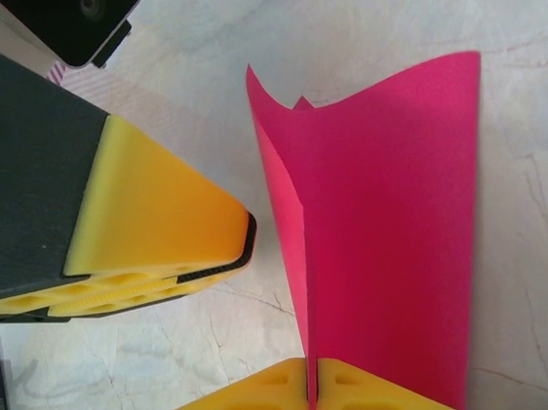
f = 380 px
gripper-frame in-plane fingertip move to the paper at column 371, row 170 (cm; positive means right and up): 2, 4
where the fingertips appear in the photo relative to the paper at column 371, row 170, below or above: below
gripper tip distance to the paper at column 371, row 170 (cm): 6
